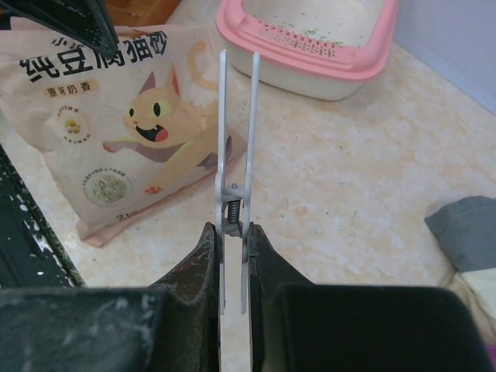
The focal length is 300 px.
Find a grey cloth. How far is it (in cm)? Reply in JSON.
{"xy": [462, 226], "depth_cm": 39.3}
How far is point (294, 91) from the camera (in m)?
0.517
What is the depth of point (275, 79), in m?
0.502
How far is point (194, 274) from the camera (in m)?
0.085
